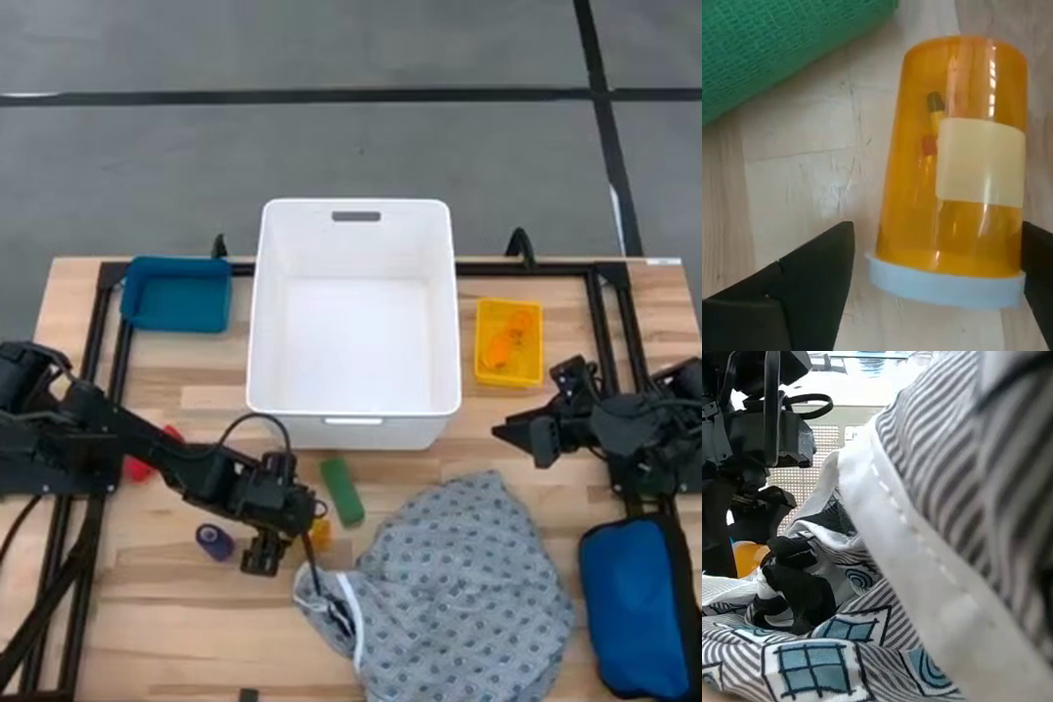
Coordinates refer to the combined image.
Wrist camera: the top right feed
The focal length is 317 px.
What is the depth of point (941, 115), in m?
0.083
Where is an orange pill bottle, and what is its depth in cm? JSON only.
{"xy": [953, 167], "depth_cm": 8.1}
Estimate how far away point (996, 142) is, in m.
0.082
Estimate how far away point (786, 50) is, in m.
0.099
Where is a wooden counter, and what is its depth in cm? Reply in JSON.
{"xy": [789, 195], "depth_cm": 12.1}
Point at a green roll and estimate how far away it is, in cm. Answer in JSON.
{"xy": [722, 58], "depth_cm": 9.3}
